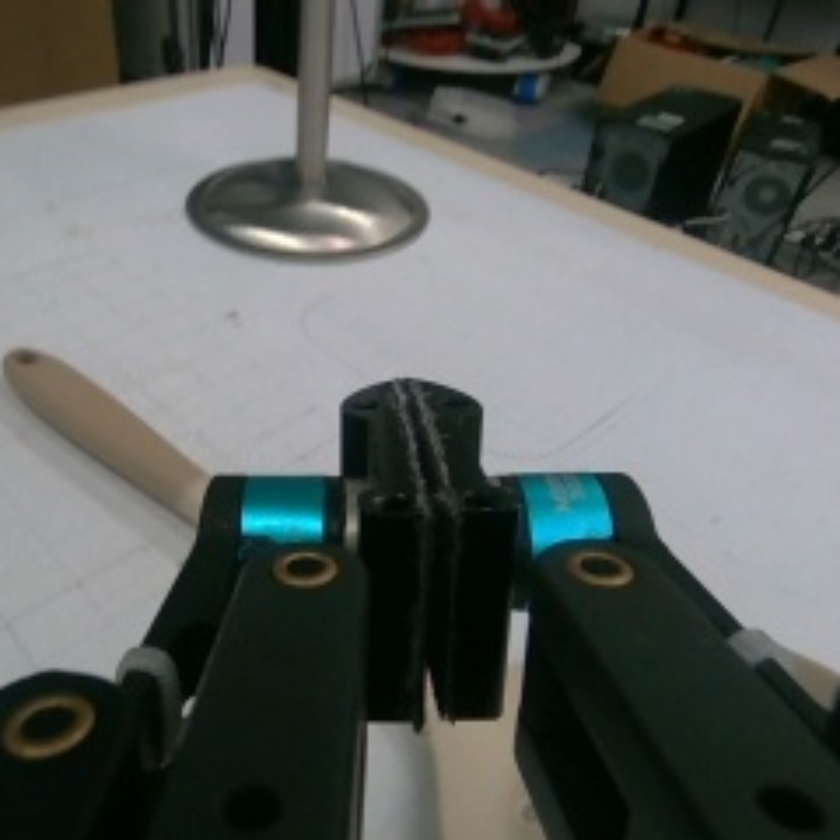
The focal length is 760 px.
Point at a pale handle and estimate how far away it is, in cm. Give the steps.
Pixel: (75, 407)
Opposite edges: (91, 452), (125, 407)
Apparent size = sqrt((125 - 91)^2 + (452 - 407)^2) = 56 px
Actual size ≈ 2.1 cm
Depth = focal length * actual size / apparent size = 760 * 2.1 / 56 = 28.5 cm
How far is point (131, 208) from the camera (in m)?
0.460
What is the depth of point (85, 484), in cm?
27.7
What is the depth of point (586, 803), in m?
0.063
